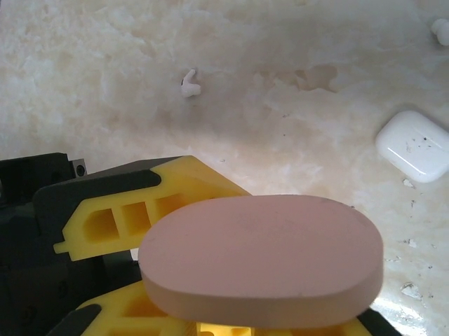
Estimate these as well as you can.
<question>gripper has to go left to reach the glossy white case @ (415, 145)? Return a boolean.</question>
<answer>False</answer>
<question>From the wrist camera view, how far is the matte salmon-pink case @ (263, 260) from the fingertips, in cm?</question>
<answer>3.9</answer>
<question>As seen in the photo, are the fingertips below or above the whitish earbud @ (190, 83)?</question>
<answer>Below</answer>
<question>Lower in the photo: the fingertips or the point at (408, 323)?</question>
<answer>The point at (408, 323)</answer>
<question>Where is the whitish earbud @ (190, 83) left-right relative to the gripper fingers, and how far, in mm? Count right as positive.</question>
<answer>-38</answer>
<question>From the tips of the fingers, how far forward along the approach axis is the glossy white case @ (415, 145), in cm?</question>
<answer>14.2</answer>
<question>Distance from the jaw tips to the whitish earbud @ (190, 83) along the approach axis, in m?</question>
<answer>0.256</answer>
